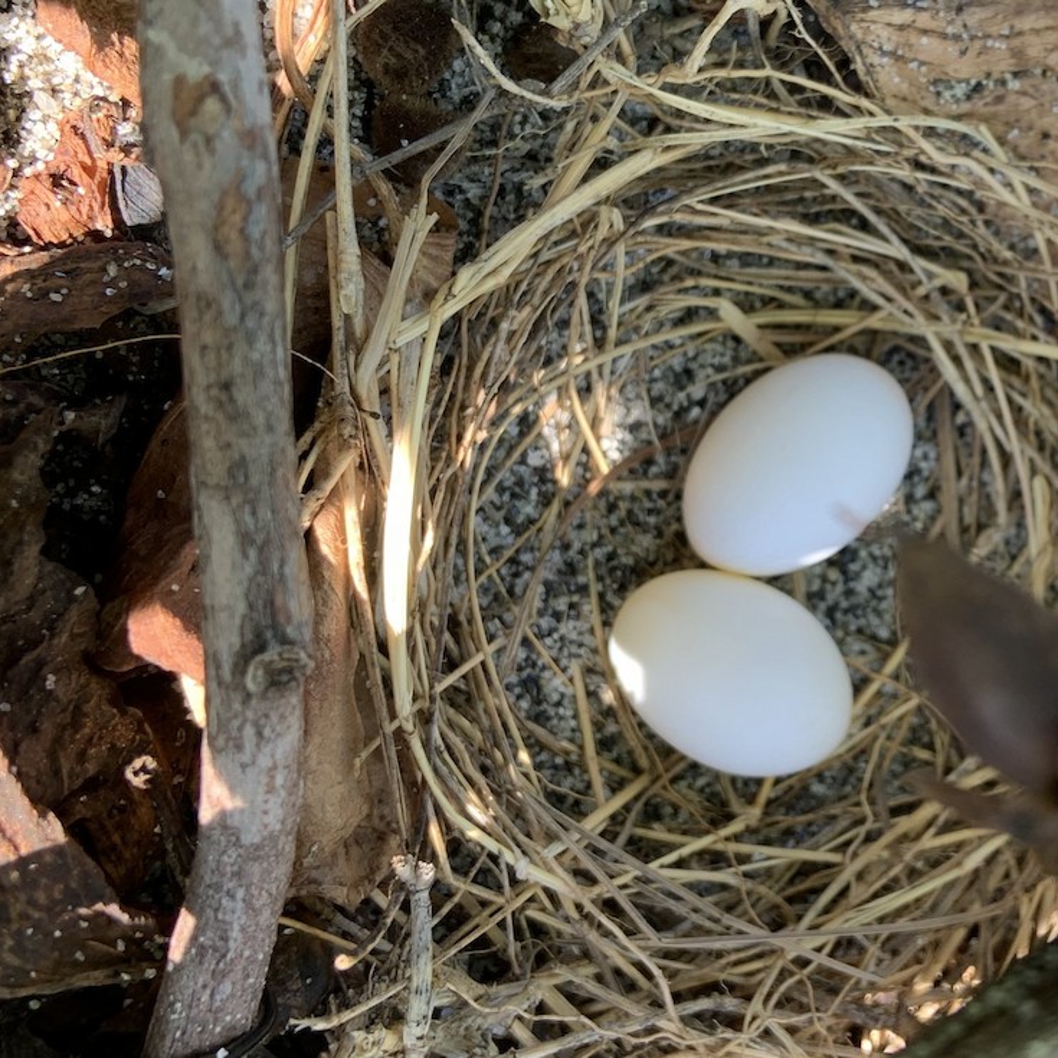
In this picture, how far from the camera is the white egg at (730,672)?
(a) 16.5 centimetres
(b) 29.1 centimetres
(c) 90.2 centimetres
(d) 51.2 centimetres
(a)
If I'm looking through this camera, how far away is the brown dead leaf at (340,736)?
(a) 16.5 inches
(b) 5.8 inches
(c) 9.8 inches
(b)
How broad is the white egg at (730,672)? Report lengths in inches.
0.7 inches
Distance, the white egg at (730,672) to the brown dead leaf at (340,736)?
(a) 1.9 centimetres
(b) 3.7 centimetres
(b)
